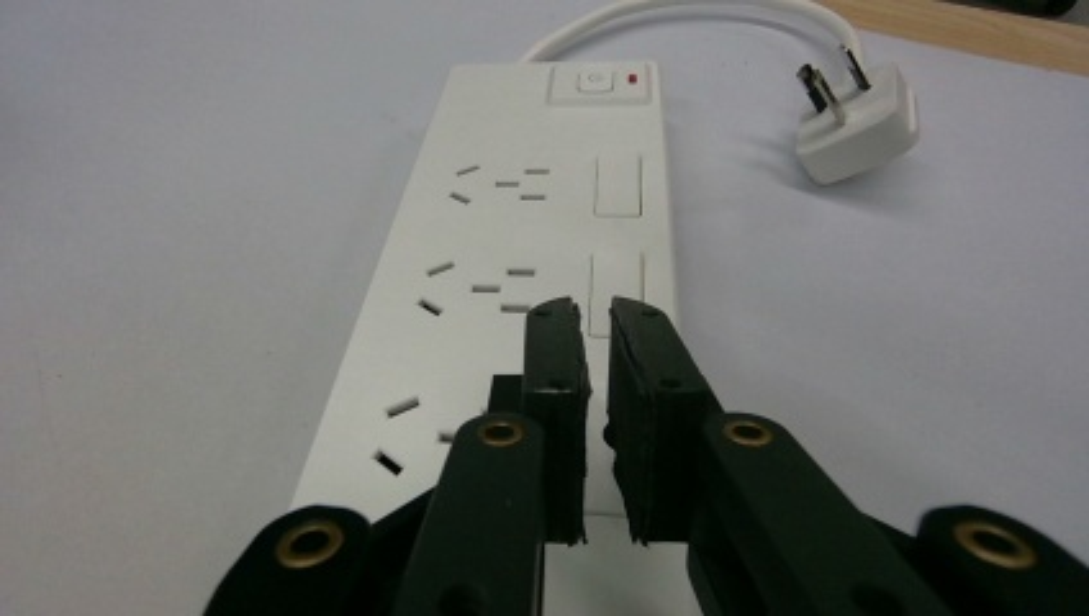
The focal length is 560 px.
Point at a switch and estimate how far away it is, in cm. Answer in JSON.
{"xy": [617, 204], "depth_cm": 16.9}
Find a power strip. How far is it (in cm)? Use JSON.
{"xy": [530, 224], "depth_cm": 16.7}
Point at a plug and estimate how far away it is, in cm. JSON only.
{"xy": [859, 124], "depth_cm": 18.1}
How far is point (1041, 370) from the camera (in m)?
0.15
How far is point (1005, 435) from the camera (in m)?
0.14
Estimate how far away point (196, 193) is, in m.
0.23
